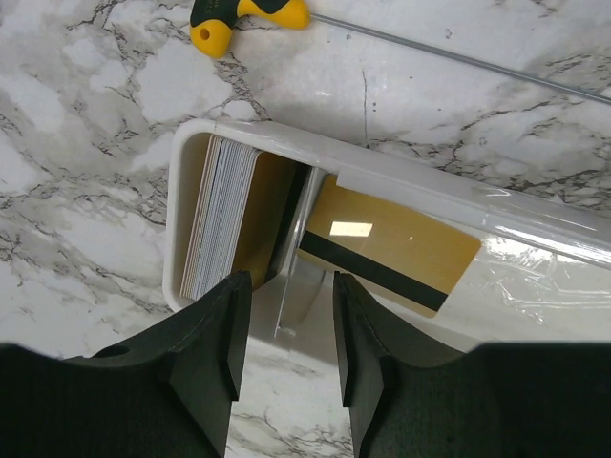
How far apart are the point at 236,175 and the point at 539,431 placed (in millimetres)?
138

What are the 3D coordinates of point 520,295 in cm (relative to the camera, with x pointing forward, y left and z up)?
(19.6, -11.2, -3.2)

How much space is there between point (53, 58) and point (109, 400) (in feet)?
0.792

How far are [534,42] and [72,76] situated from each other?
242mm

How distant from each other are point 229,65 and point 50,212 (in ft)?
0.579

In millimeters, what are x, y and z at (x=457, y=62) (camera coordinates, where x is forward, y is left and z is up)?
(165, -66, 76)

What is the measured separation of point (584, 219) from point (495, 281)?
0.057 metres

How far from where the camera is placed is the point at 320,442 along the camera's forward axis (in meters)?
0.283

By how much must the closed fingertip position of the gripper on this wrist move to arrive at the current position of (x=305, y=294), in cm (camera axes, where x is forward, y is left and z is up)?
(6.2, -0.5, -1.5)

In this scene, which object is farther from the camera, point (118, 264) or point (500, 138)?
point (118, 264)

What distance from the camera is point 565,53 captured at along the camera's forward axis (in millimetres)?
153

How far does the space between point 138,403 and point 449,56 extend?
173 mm

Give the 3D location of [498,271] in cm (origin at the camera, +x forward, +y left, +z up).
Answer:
(19.4, -9.9, -2.0)

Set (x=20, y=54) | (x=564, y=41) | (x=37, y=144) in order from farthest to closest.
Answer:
(x=37, y=144) → (x=20, y=54) → (x=564, y=41)

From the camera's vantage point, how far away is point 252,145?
5.53 inches

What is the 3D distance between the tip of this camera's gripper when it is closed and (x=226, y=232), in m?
0.038

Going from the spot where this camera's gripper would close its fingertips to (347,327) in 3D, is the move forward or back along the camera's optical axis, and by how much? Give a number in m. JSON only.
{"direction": "back", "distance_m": 0.034}

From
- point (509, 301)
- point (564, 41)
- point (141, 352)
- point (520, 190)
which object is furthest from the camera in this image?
point (509, 301)

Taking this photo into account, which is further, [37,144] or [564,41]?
[37,144]

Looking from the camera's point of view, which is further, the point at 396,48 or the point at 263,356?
the point at 263,356

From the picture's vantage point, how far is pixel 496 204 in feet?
0.433

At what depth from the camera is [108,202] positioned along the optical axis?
24.7 cm

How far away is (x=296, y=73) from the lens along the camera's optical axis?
0.605ft

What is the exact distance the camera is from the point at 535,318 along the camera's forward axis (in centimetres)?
19.9

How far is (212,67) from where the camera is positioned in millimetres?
194

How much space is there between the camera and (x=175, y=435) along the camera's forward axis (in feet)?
0.231

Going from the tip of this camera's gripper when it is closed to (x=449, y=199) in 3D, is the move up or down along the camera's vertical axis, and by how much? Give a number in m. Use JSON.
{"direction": "up", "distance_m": 0.030}
